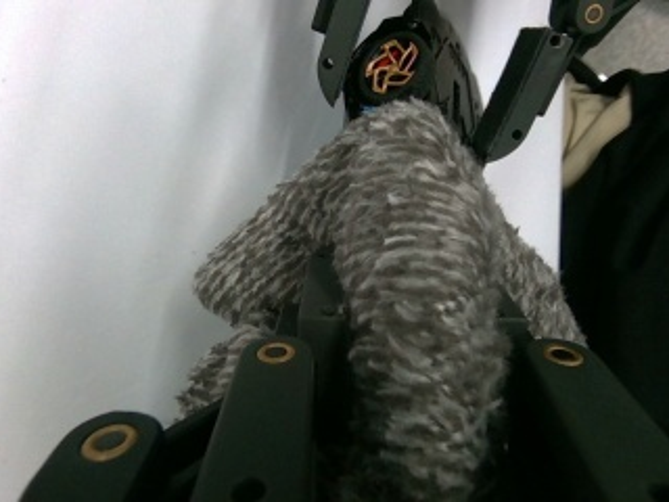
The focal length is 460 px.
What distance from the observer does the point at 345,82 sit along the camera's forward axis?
138 mm

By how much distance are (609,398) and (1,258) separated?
17.3cm

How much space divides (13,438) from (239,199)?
0.105m

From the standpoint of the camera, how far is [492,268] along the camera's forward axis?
0.078 m

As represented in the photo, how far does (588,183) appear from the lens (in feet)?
0.987

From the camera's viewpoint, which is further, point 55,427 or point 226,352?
point 55,427

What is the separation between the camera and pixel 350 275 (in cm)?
7.9

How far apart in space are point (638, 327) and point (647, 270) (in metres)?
0.032

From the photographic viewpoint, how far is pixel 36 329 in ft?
0.495

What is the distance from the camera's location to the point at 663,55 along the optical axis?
3.697 ft

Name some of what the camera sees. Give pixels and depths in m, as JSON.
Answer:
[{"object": "cloth", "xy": [410, 304], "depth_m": 0.068}]

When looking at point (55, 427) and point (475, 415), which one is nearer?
point (475, 415)

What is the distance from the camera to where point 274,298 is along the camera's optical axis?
0.096m

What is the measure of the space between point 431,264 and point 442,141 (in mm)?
26

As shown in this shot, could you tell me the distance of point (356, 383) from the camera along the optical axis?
71 millimetres

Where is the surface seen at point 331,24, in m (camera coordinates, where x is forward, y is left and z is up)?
(0.125, 0.001, 0.063)

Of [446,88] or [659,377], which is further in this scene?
[659,377]

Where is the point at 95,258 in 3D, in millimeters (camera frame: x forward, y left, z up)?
(157, 81, -3)
